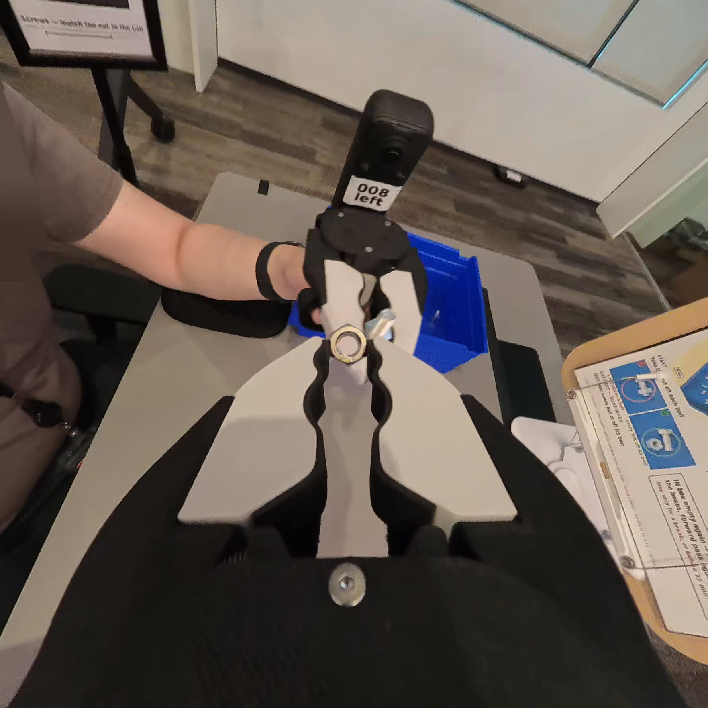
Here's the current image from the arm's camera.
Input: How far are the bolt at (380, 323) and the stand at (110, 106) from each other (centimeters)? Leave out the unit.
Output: 90
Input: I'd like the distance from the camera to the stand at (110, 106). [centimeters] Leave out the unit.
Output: 70
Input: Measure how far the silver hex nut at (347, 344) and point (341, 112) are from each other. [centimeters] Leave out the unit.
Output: 296
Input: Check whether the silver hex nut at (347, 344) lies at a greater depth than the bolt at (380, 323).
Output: No.
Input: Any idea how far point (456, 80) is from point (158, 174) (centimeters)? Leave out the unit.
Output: 211
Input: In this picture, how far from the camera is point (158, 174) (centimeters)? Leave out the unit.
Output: 159
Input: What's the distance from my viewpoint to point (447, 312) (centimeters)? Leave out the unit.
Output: 62
